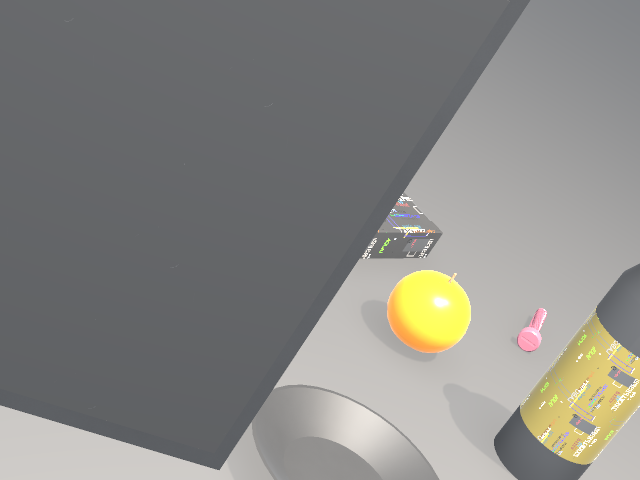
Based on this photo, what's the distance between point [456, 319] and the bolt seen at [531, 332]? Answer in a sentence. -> They're about 0.166 m apart.
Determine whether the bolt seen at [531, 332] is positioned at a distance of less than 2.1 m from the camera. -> Yes
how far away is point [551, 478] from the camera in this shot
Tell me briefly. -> Roughly 1.067 m from the viewpoint.
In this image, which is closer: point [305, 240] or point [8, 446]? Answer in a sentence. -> Point [305, 240] is closer.
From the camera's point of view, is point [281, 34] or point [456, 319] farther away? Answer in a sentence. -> Point [456, 319] is farther.
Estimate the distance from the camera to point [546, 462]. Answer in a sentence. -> The camera is 1.060 m from point [546, 462].
